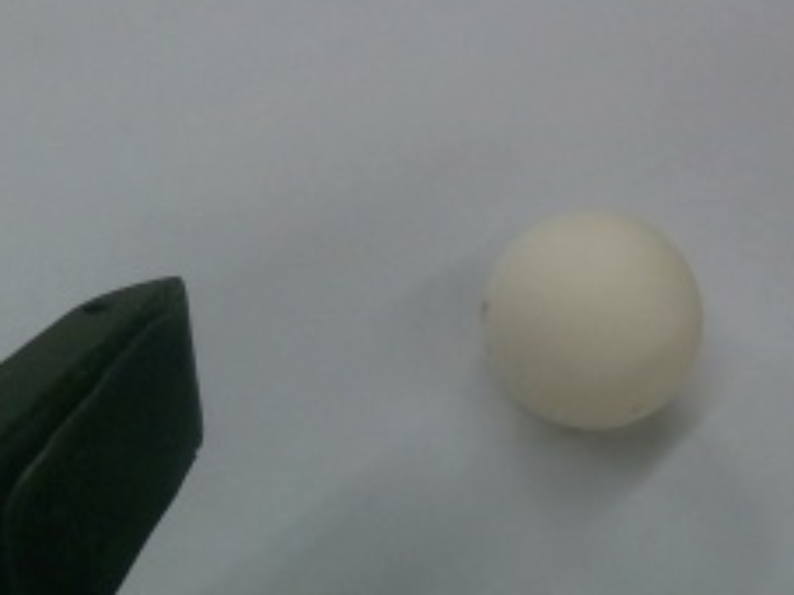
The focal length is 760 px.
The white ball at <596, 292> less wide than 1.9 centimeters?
no
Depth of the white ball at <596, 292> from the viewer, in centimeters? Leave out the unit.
12.5
